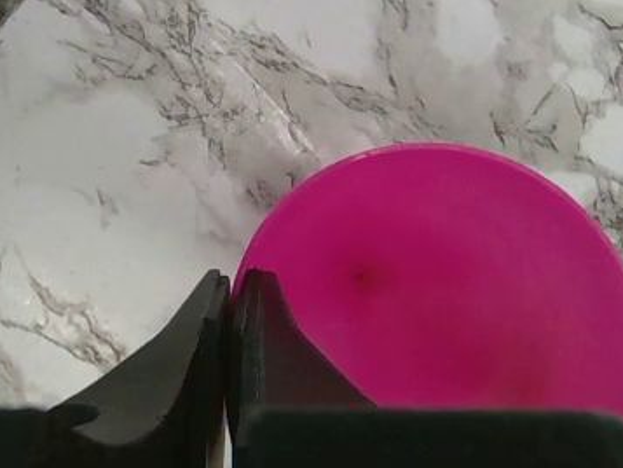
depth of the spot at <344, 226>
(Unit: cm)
It's 16.8 cm away.
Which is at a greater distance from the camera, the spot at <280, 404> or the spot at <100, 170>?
It would be the spot at <100, 170>.
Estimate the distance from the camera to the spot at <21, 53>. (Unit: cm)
It's roughly 29.7 cm from the lens.
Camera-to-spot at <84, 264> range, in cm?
Roughly 30.8 cm from the viewpoint.
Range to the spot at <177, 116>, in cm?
30.5 cm.
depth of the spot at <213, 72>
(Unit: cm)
That's 30.5 cm.
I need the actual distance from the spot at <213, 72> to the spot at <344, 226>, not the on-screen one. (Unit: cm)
approx 16.2 cm
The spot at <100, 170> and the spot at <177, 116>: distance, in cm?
Looks like 4.3 cm.
